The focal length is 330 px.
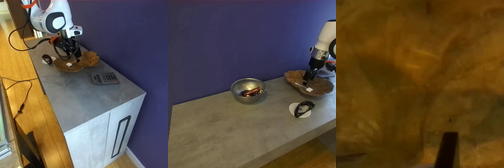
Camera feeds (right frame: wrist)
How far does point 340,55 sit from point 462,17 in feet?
0.192

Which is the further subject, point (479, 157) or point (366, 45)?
point (479, 157)

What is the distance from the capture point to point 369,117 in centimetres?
17.2

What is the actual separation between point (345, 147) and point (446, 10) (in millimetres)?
83

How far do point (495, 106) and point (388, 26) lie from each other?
0.242ft

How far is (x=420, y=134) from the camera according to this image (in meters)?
0.196

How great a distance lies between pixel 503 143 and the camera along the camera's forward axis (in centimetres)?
19.5

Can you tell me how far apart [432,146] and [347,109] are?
59 millimetres

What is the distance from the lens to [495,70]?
0.176 m

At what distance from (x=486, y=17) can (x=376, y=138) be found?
83mm

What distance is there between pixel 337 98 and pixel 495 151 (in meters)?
0.097

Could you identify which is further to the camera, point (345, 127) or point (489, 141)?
point (489, 141)

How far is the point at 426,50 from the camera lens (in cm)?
17.4

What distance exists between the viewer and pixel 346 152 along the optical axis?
0.173 m

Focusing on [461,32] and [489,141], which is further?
[489,141]

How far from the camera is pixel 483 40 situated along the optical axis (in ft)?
0.552

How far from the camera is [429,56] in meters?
0.176

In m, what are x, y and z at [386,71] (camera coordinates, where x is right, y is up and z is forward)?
(-0.016, 0.006, 0.172)

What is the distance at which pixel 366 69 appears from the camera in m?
0.167

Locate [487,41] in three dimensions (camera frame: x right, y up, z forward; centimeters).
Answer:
(3.5, 2.2, 16.8)

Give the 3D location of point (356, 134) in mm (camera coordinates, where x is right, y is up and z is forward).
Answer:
(-30, -25, 171)
